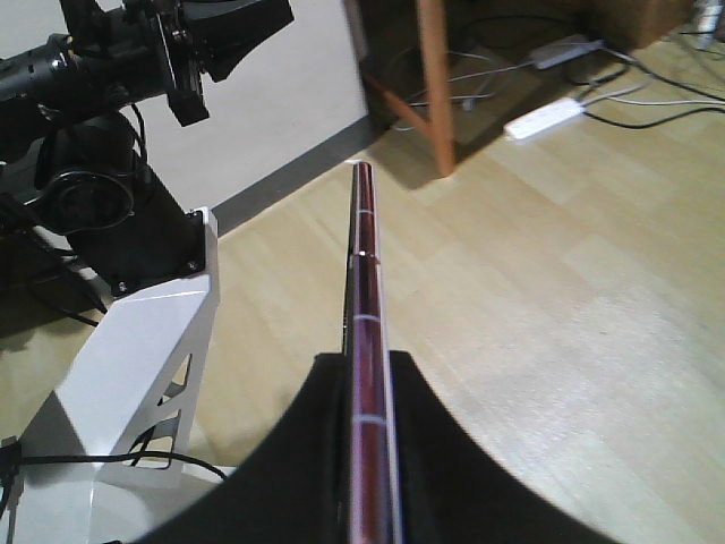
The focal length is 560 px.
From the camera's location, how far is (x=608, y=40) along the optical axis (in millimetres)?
1765

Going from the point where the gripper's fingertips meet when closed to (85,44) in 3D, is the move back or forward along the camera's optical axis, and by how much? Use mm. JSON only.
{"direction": "forward", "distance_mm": 250}

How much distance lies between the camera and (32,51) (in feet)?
1.27

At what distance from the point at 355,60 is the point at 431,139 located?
0.953 ft

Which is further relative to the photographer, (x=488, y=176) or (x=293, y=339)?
(x=488, y=176)

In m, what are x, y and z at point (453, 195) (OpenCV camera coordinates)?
(0.245, -0.161, 1.518)

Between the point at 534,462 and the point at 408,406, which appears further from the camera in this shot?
the point at 534,462

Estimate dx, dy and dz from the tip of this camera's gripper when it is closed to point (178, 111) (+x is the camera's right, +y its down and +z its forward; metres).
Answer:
(-0.116, -0.120, 0.233)

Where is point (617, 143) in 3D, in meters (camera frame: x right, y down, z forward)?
(0.682, -0.300, 1.517)

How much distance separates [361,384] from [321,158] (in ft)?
5.16

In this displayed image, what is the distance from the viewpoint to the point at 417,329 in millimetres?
1294

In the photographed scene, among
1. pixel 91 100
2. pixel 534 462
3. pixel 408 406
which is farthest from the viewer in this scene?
pixel 534 462

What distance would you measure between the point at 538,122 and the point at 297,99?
0.68 metres

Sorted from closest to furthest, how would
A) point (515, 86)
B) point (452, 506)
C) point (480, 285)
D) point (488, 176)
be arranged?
1. point (452, 506)
2. point (480, 285)
3. point (488, 176)
4. point (515, 86)

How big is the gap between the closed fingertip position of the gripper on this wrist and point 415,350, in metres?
1.16

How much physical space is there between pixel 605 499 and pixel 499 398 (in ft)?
0.84

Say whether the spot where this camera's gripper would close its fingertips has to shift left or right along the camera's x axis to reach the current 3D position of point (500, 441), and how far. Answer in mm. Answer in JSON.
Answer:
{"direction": "right", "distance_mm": 269}

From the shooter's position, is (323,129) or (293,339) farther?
(323,129)

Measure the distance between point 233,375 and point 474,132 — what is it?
3.143 feet

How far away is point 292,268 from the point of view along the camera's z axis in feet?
4.83

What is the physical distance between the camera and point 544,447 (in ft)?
3.57

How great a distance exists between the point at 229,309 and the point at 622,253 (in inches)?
37.77

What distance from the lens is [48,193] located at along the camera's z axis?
1.313 ft

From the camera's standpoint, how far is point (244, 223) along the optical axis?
63.40 inches

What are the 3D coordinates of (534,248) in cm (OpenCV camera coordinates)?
(41.4, -1.5, 136.5)

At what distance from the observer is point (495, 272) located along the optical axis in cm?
134.7

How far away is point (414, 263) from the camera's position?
1408 millimetres
